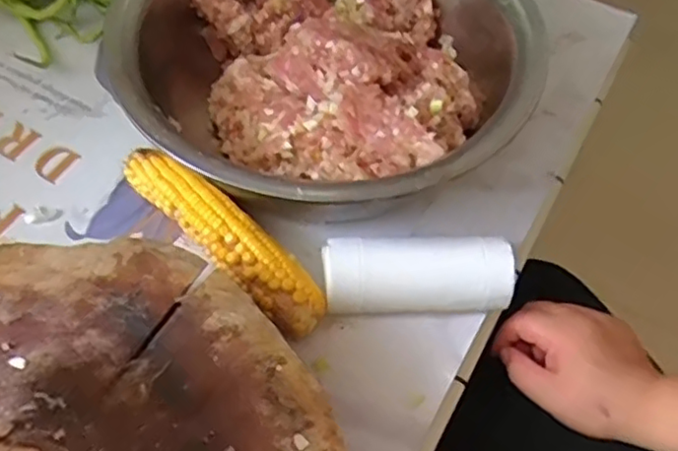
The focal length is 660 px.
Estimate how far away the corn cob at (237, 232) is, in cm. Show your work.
Edge pixels: (136, 149), (319, 323)
Real size ≈ 17.8 cm
Size in pixels = sqrt((319 - 136)^2 + (323 - 149)^2) = 253 px
Depth = focal length * real size / size in pixels = 660 * 17.8 / 253 = 46.4 cm
